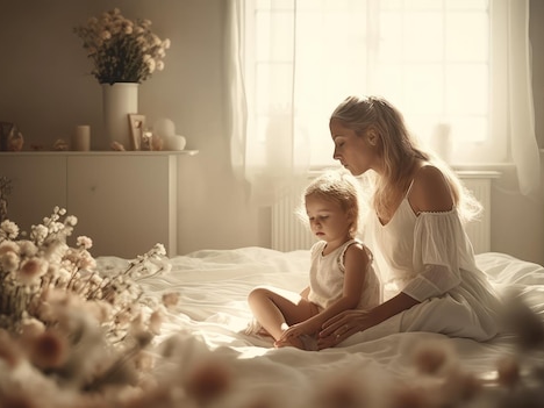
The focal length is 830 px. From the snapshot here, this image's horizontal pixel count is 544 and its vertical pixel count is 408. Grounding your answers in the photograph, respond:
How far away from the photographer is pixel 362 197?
2549 millimetres

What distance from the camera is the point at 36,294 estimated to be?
135 centimetres

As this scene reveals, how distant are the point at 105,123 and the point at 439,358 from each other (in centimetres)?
385

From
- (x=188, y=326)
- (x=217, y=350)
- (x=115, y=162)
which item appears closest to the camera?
(x=217, y=350)

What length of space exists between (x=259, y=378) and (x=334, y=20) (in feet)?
10.4

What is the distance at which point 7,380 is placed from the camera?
0.63 metres

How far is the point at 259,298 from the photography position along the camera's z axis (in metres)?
2.33

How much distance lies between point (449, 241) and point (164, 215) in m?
2.16

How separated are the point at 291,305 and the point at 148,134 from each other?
2.12m

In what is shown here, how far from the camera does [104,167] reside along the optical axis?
13.8 ft

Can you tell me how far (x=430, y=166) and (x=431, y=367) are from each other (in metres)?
1.85

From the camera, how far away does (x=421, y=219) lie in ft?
7.71

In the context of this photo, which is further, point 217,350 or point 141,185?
point 141,185

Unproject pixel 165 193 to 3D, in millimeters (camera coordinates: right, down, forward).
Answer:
(-542, -53, 4207)

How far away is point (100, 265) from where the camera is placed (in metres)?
3.07

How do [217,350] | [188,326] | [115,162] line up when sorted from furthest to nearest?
[115,162] → [188,326] → [217,350]

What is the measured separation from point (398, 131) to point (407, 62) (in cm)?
209

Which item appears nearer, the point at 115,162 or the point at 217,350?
the point at 217,350

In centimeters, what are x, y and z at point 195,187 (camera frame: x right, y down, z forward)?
(-43, -9, 467)

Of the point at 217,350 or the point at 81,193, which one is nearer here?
the point at 217,350

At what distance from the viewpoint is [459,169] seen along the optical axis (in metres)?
4.54

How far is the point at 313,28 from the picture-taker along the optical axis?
4486 millimetres

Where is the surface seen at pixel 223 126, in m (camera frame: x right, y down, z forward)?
(-0.27, -0.44, 4.62)
